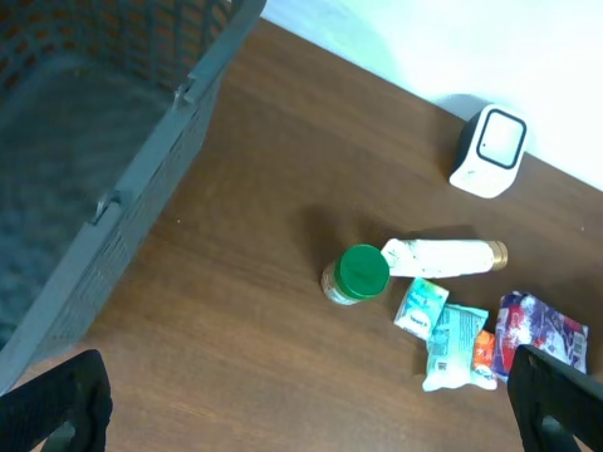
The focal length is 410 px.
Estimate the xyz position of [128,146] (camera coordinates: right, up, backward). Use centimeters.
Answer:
(-22.3, 10.3, -53.3)

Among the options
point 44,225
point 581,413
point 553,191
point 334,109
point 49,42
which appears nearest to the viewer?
point 581,413

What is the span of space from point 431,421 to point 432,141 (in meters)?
0.45

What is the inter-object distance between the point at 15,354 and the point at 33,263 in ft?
0.84

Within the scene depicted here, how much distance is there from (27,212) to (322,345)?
1.295ft

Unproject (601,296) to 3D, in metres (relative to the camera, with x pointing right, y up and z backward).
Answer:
(0.523, -0.124, -0.690)

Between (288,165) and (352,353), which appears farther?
(288,165)

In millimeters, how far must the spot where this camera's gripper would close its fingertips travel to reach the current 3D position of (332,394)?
474

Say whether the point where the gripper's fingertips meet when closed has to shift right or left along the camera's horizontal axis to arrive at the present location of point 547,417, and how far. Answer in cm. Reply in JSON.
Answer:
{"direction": "right", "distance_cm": 4.6}

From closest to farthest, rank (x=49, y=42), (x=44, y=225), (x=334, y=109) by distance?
(x=44, y=225), (x=49, y=42), (x=334, y=109)

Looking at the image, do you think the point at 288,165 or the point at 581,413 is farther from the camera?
the point at 288,165

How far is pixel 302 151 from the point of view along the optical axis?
63.3 centimetres

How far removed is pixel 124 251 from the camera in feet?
1.44

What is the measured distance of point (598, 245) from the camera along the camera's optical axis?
0.72 m

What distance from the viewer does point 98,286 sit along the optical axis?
0.41 meters

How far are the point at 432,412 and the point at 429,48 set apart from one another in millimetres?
544

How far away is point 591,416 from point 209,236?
20.44 inches

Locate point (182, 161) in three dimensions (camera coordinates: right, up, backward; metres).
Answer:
(-0.141, 0.077, -0.488)

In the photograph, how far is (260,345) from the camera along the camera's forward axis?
52.7cm

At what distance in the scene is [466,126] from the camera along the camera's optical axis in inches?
27.30

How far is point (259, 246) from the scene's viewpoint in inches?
22.35

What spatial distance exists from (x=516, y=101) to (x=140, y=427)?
0.72 metres

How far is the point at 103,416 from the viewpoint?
0.10 m

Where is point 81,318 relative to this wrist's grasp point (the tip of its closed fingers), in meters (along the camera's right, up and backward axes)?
(-0.220, -0.057, -0.312)

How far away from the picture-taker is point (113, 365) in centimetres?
48.0

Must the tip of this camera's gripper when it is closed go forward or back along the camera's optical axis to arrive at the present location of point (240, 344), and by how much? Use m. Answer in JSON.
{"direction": "forward", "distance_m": 0.426}
